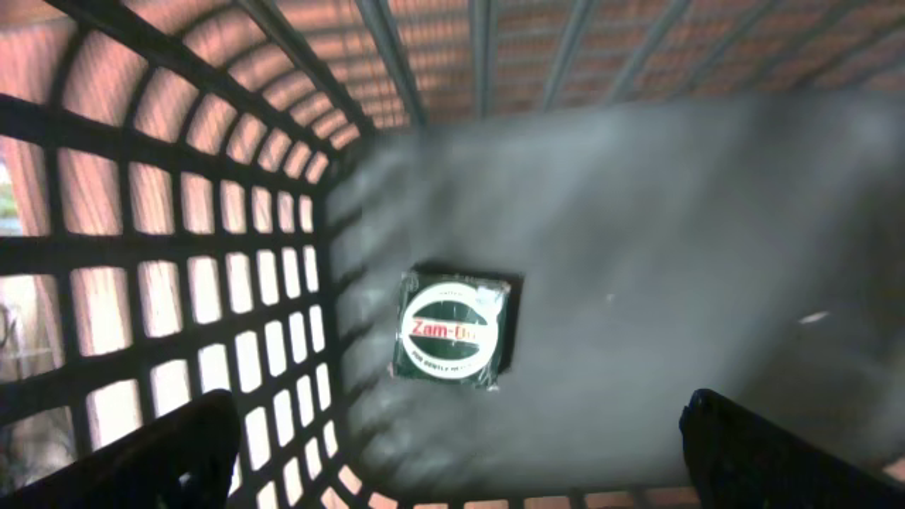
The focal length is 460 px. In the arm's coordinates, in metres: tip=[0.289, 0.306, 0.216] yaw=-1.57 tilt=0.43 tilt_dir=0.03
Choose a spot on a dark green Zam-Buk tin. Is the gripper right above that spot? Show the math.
Dark green Zam-Buk tin: pixel (454, 304)
Spot straight below the gripper: (457, 306)
Error right in the picture: about -0.002 m
Error up in the picture: about 0.001 m
Picture right, in the arm's axes = (cos(yaw), sin(yaw)) = (cos(-1.57), sin(-1.57)) = (0.001, -1.000)
Picture up, in the arm's axes = (-sin(yaw), cos(yaw)) = (1.000, 0.001)
Move = error right * picture right + error up * picture up = -0.002 * (0.001, -1.000) + 0.001 * (1.000, 0.001) = (0.001, 0.002) m
New position = tip + move = (0.289, 0.306) + (0.001, 0.002) = (0.290, 0.308) m
Length of the move = sqrt(0.001^2 + 0.002^2) = 0.002 m
Lined up (within 0.02 m)? 0.002 < 0.02, so yes
